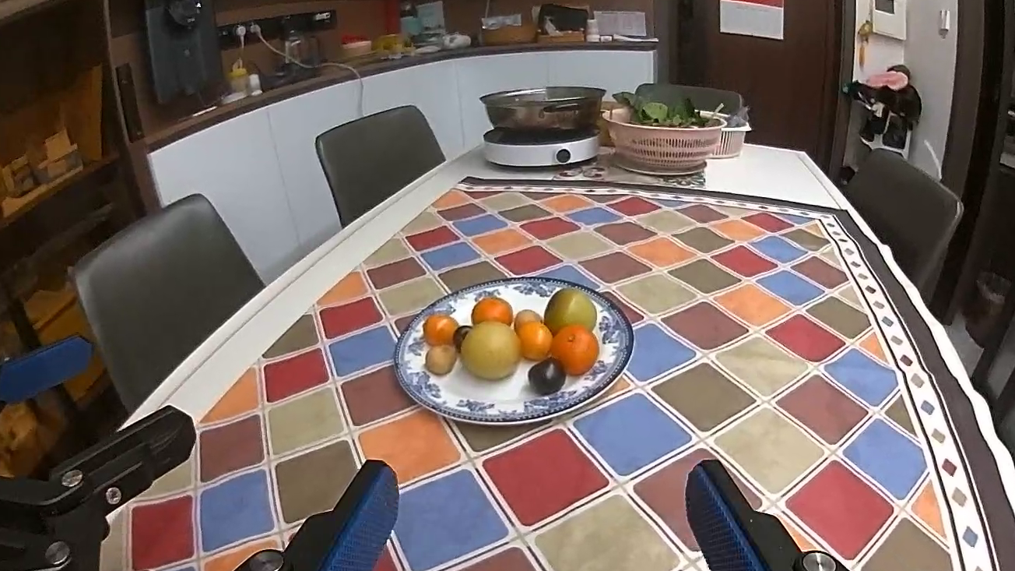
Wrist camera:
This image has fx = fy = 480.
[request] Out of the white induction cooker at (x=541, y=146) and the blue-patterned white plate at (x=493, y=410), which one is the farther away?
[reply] white induction cooker
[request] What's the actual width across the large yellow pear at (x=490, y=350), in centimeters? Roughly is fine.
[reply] 5
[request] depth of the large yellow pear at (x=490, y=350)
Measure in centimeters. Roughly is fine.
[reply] 39
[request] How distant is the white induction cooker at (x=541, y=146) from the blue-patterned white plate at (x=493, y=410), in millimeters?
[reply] 658
